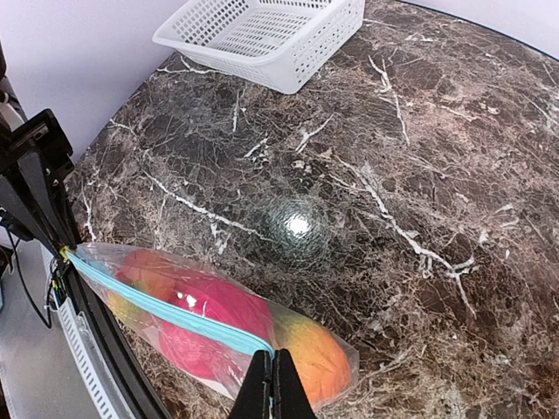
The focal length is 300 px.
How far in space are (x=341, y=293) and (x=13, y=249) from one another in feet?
2.70

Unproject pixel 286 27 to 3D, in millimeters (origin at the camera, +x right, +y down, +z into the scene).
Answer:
(27, -334, 477)

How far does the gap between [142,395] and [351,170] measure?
0.38m

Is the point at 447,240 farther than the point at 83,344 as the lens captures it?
No

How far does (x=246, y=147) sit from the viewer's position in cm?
39.8

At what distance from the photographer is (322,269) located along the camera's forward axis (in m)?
0.29

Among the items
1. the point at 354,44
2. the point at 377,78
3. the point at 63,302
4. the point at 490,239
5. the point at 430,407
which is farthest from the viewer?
the point at 63,302

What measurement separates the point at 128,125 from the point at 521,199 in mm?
662

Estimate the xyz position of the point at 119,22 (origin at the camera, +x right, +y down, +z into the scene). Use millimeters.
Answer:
(-348, -429, 530)

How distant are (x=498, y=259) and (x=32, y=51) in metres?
0.85

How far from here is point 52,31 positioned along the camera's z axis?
0.44 meters

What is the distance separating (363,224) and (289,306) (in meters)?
0.11

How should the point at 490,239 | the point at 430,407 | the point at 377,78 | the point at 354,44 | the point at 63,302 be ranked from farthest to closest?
the point at 63,302 > the point at 354,44 > the point at 377,78 > the point at 490,239 > the point at 430,407

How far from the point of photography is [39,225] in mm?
171

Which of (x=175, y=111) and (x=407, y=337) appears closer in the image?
(x=407, y=337)

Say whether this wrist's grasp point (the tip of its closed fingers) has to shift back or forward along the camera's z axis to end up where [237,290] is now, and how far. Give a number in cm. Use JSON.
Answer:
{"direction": "forward", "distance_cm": 9.4}

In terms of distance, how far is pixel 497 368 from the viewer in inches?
7.47

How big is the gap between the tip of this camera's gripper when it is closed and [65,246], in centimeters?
17.7

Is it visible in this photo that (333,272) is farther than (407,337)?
Yes

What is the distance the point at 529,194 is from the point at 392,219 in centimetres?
16.0

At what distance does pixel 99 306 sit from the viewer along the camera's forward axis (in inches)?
15.44

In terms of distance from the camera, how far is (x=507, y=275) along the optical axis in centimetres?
21.8

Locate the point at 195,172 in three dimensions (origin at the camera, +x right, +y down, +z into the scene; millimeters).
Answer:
(-109, -54, 419)

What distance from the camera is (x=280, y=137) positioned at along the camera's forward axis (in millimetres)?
383

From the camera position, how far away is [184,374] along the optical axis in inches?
11.92

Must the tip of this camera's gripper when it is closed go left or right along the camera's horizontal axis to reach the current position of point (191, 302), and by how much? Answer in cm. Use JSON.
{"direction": "left", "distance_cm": 4.7}

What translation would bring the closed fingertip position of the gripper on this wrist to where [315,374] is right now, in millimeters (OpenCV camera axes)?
(27, 50, 73)
